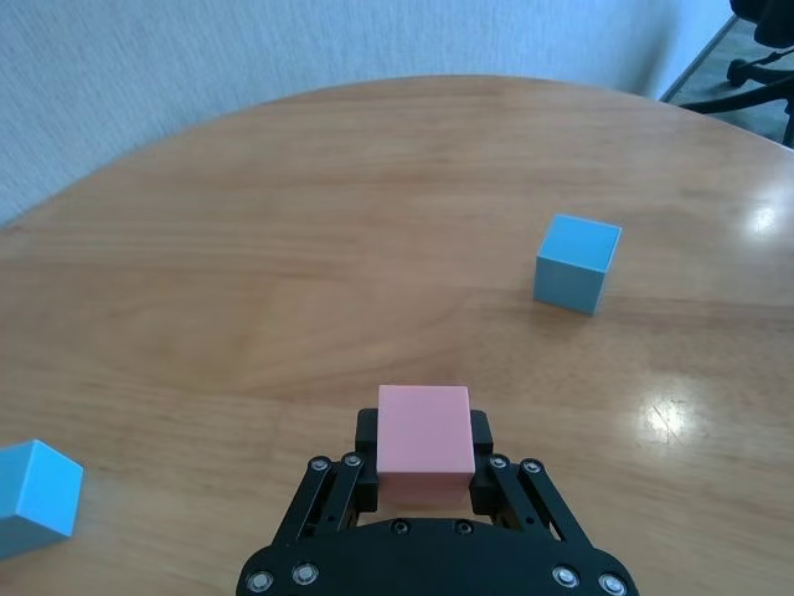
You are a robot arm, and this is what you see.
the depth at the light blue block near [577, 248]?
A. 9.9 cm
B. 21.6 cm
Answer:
B
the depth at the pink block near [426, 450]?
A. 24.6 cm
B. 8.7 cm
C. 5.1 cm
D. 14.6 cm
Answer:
D
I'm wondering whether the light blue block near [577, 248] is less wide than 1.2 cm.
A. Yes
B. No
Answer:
B
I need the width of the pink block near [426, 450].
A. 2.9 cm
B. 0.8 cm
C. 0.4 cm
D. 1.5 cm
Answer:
A
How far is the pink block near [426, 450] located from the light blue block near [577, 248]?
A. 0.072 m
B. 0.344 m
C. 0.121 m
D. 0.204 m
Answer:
C
